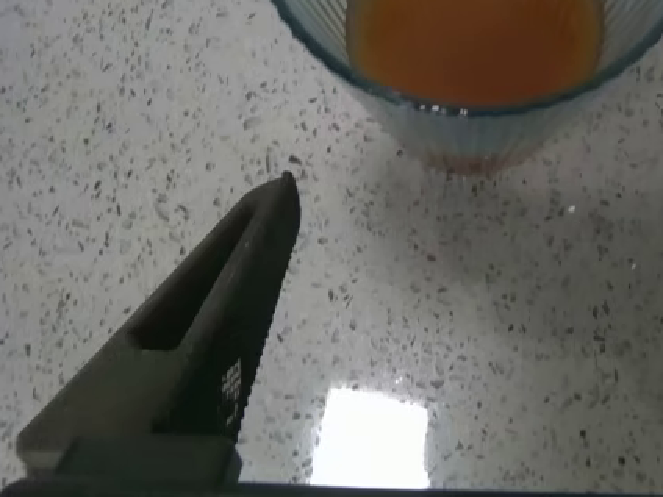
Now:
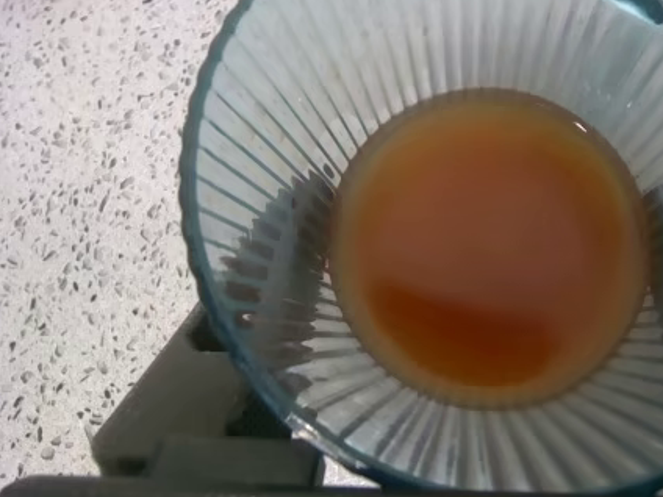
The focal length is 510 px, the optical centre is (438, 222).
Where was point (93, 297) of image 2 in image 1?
[148, 101]
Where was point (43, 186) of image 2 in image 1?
[93, 7]
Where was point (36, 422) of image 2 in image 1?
[114, 200]
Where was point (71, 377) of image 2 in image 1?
[137, 165]
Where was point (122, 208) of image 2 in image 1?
[166, 26]
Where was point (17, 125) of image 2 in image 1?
out of view
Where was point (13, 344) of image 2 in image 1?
[86, 140]
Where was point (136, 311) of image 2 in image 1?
[186, 112]
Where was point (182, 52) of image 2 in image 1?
out of view
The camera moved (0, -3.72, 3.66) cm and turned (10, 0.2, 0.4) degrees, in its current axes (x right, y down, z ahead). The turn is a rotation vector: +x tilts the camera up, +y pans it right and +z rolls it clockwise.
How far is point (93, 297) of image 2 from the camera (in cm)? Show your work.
Match in image 1: (148, 101)
Lens distortion: small
Without the rotation = (148, 101) rotated by (-10, -0.2, -0.4) degrees = (152, 194)
Shift in y = 194 - 297 = -103 px
Pixels from centre = 194 - 222 = -28 px
Depth = (focal length * move down - pixels from centre * move ahead) / shift = (510 * (-3.72) - (-28) * 3.66) / (-103) = (-1897.2 - (-102.48)) / (-103) = -1794.72 / (-103) = 17.4 cm
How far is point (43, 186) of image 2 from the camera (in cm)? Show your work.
Match in image 1: (93, 7)
Lens distortion: too large to triangulate
Estimated depth ≈ 18.2 cm
